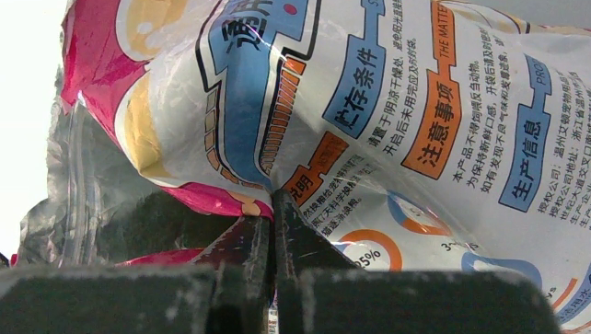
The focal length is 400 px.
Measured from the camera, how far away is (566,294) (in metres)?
0.162

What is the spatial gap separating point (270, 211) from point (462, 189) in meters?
0.069

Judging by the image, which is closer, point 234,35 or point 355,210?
point 234,35

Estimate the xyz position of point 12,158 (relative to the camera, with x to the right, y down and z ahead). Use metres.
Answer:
(-0.354, -0.010, 0.472)

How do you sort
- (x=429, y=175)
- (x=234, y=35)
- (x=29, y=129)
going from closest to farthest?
(x=234, y=35), (x=429, y=175), (x=29, y=129)

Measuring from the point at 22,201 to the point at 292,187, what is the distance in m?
0.475

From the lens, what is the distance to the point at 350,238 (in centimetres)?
15.1

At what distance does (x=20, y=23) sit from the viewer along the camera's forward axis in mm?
447

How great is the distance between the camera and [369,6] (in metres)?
0.131

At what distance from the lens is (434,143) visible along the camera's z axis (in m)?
0.133

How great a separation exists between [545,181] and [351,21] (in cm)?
9.2

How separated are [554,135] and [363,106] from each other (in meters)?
0.079

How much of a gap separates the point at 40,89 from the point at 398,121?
0.469 metres

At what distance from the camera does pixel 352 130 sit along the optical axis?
0.415 ft

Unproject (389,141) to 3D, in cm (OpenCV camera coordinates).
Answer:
(3.0, -0.8, 13.0)

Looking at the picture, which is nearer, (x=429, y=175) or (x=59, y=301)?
(x=59, y=301)

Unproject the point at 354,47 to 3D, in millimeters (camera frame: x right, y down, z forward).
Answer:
(18, -37, 123)

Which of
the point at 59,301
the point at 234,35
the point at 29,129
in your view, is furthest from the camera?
the point at 29,129

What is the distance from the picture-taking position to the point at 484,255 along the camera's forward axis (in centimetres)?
15.0

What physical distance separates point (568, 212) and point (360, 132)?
9.0 centimetres

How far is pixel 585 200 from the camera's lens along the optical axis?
0.155 m

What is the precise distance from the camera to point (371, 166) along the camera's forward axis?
136 mm
